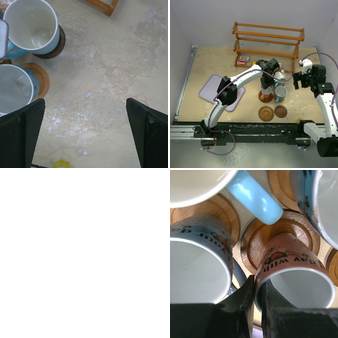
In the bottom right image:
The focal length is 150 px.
line length the grooved mid-brown coaster at (257,241) to the spot at pixel (189,333) = 163 mm
larger camera distance the spot at pixel (269,289) or the spot at pixel (238,188) = the spot at pixel (269,289)
measured depth of the spot at pixel (189,333) = 31 mm
